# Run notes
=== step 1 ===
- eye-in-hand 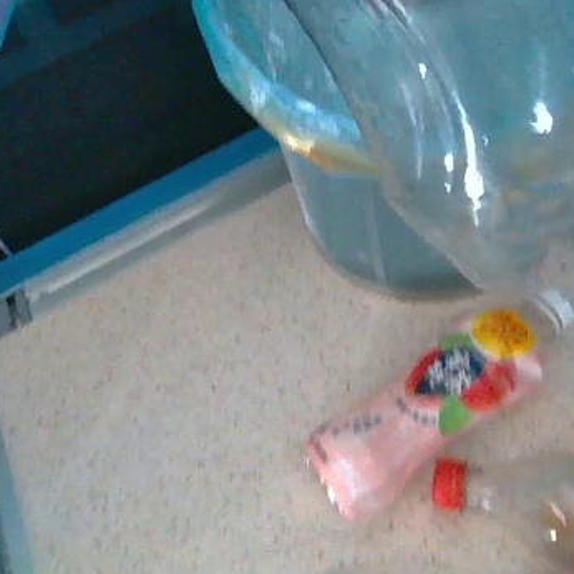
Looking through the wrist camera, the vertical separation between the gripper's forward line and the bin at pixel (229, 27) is 7 mm up.
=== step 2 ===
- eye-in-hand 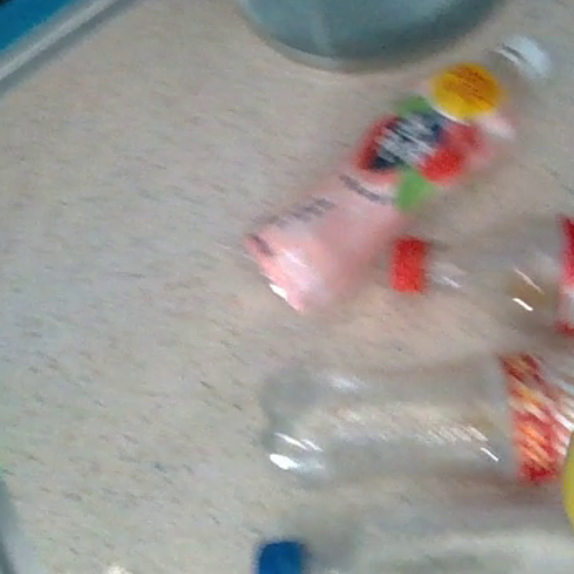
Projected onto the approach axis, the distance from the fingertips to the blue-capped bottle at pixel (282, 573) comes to 128 mm.
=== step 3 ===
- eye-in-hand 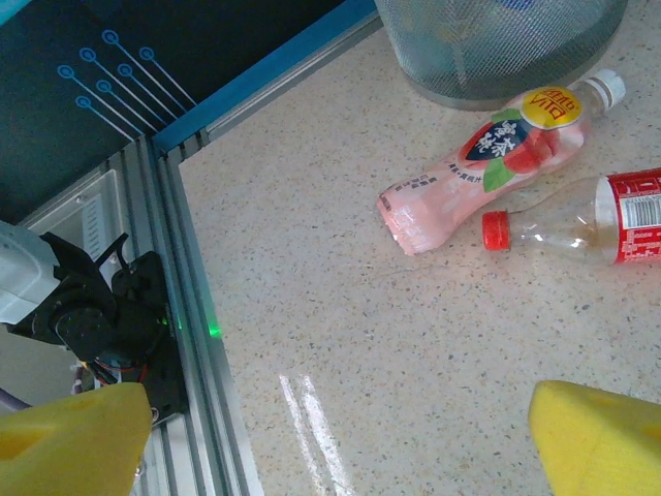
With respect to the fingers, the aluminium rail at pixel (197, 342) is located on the left.
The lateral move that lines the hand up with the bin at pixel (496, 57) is 131 mm to the right.
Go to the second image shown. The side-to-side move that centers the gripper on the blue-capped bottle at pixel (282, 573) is 14 mm to the right.
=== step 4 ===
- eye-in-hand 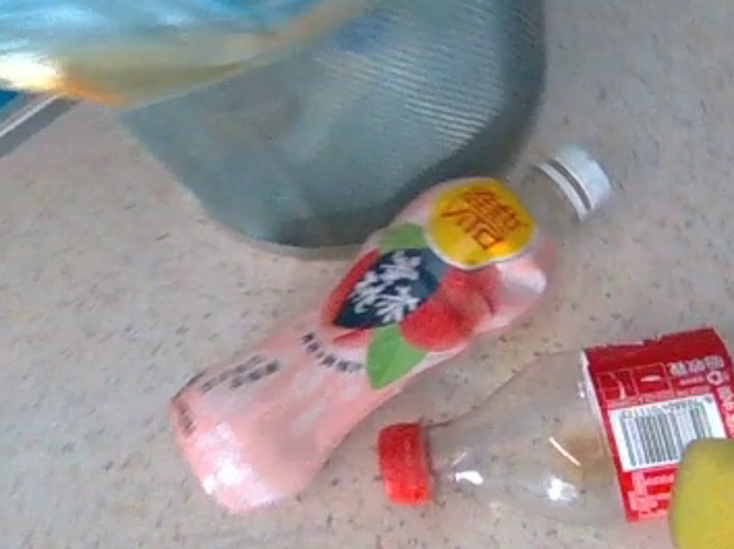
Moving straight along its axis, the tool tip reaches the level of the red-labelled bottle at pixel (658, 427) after 136 mm.
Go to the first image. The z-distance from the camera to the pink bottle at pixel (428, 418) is 402 mm.
